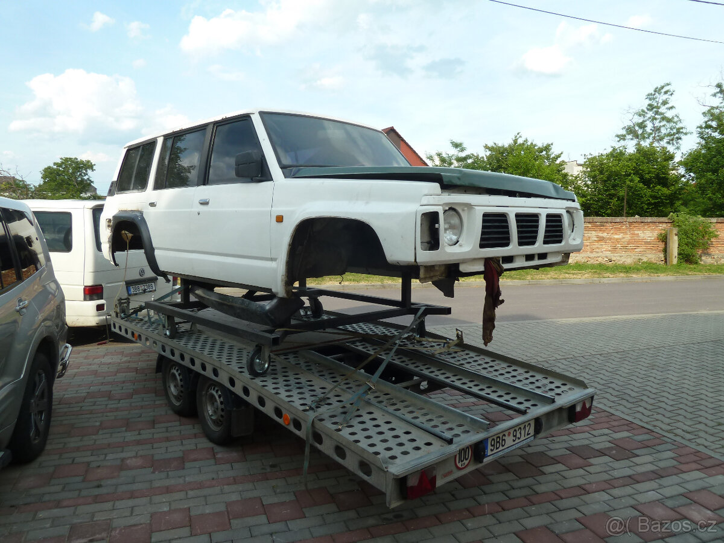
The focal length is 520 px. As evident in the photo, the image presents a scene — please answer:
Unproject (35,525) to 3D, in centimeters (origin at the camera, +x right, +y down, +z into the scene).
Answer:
(-194, 151, 309)

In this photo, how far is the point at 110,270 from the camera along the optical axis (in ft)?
24.4

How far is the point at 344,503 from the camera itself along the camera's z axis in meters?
3.37

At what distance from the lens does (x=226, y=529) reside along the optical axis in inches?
120

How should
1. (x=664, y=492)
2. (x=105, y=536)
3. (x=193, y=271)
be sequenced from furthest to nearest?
(x=193, y=271) → (x=664, y=492) → (x=105, y=536)

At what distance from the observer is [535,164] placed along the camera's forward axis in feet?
110

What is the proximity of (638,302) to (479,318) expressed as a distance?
5.39 metres

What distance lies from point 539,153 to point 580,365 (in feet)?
117

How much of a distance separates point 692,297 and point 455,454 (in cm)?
1400

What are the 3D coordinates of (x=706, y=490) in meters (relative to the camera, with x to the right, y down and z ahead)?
(2.35, 1.50, 3.56)

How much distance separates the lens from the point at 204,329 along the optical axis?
530 cm

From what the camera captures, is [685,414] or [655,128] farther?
[655,128]

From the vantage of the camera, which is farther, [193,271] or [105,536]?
[193,271]

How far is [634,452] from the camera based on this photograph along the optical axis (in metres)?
4.17

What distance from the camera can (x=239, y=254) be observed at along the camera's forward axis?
4.19 m

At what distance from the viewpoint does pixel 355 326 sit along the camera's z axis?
5.80 meters

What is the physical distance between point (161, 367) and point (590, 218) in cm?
2020

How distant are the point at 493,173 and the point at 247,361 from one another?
7.31 feet

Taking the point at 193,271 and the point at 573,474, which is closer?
the point at 573,474

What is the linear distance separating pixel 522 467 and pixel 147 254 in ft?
13.4

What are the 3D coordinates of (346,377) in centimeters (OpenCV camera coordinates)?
(-11, 76, 373)

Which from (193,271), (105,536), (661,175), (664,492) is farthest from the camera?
(661,175)

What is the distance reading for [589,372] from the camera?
6324 mm
